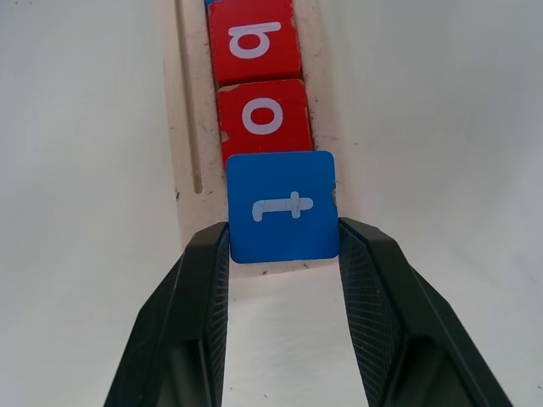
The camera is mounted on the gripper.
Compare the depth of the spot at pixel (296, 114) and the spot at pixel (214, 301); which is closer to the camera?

The spot at pixel (214, 301).

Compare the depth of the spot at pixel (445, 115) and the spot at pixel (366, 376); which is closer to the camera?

The spot at pixel (366, 376).

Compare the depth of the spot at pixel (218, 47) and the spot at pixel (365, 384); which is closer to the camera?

The spot at pixel (365, 384).

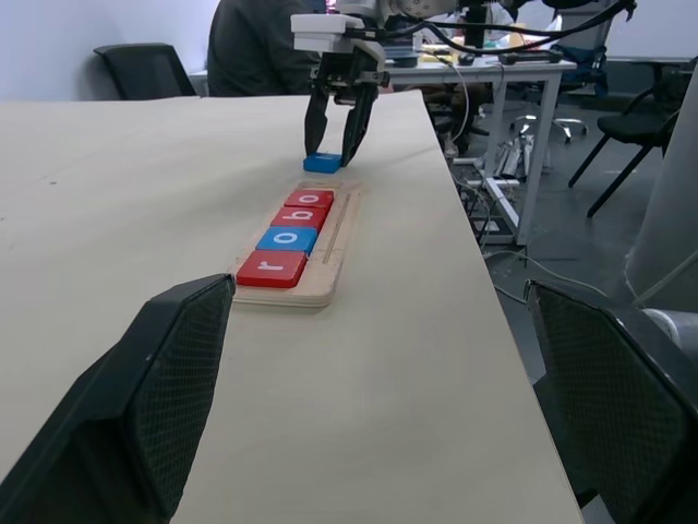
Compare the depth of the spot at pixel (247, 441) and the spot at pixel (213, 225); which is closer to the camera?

The spot at pixel (247, 441).

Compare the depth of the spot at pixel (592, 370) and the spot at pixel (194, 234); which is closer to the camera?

The spot at pixel (592, 370).

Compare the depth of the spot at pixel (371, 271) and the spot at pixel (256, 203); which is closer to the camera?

The spot at pixel (371, 271).

